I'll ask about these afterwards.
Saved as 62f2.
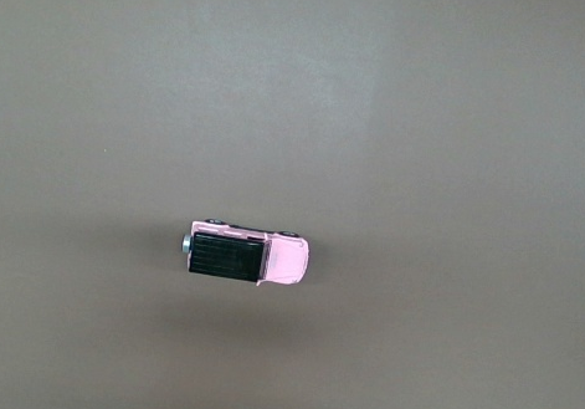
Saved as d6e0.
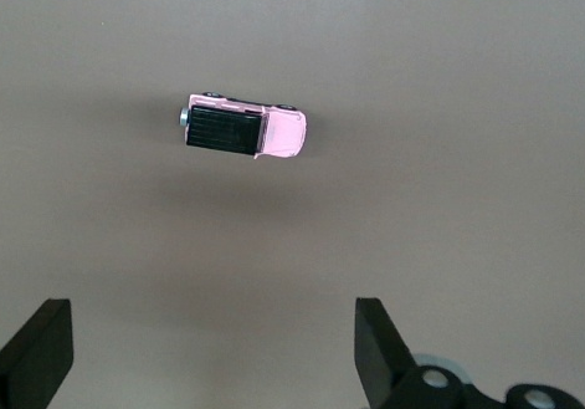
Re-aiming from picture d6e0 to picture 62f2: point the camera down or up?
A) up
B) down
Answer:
A) up
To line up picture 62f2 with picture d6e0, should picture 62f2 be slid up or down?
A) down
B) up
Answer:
B) up
